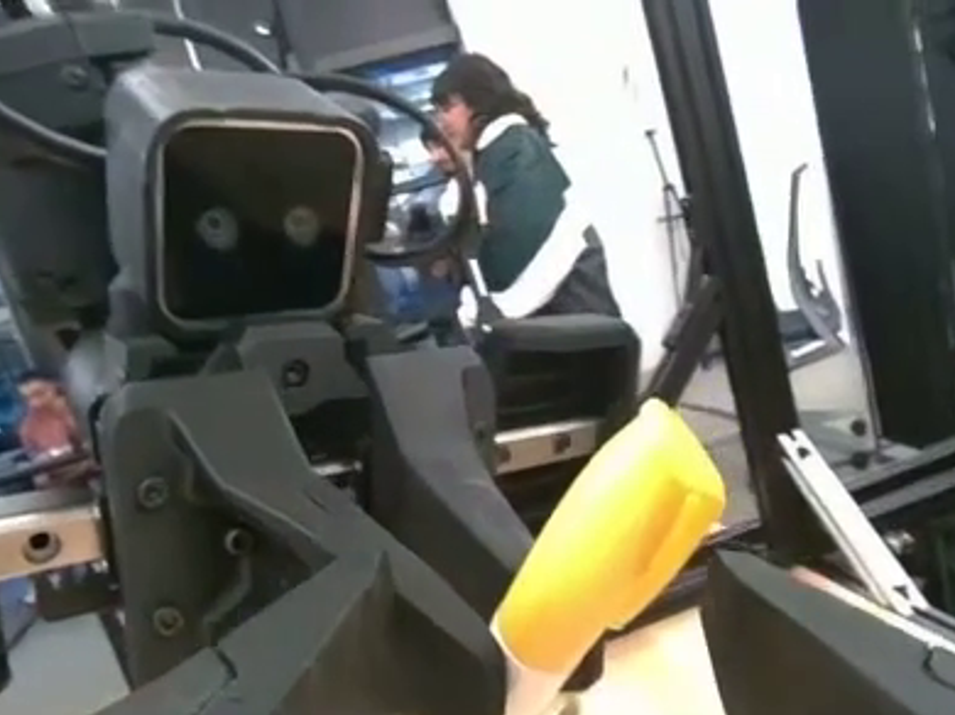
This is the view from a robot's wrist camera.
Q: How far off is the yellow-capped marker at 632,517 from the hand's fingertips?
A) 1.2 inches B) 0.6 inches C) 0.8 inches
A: A) 1.2 inches
